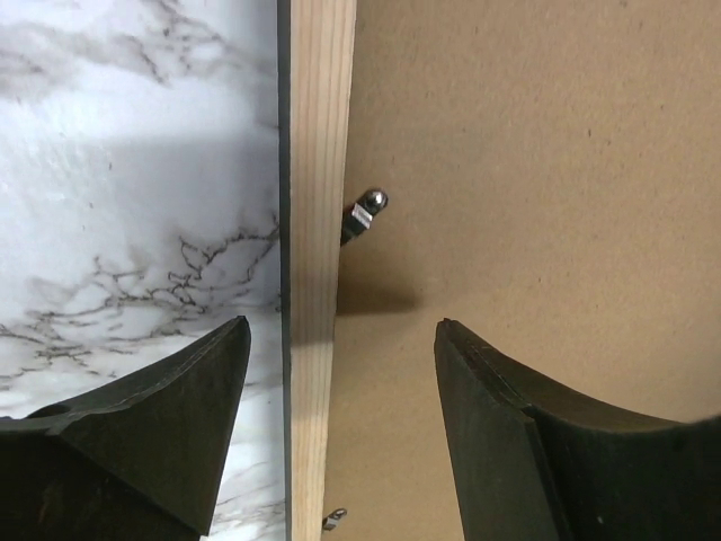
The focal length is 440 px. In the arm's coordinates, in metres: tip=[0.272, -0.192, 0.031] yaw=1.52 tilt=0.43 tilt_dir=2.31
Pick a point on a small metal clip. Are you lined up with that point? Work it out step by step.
Small metal clip: at (331, 521)
Where the gripper would land: (337, 314)
Offset right in the picture: about -0.007 m
Offset up in the picture: about -0.136 m
Picture right, in the arm's axes = (cos(yaw), sin(yaw)) = (cos(1.52), sin(1.52)) = (0.051, 0.999)
Picture up, in the arm's axes = (-sin(yaw), cos(yaw)) = (-0.999, 0.051)
Move = offset right * picture right + offset up * picture up = -0.007 * (0.051, 0.999) + (-0.136) * (-0.999, 0.051) = (0.136, -0.014) m
Goal = tip + move = (0.272, -0.192) + (0.136, -0.014) = (0.408, -0.206) m
Distance to move = sqrt(0.136^2 + (-0.014)^2) = 0.137 m
Lined up (within 0.02 m)? 0.137 >= 0.02, so no
